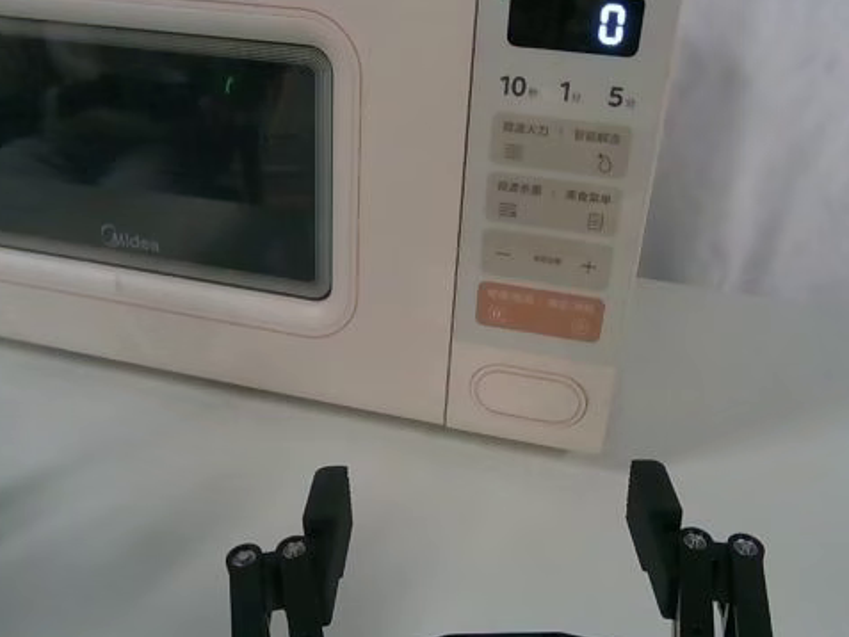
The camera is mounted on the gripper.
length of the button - 6 centimeters
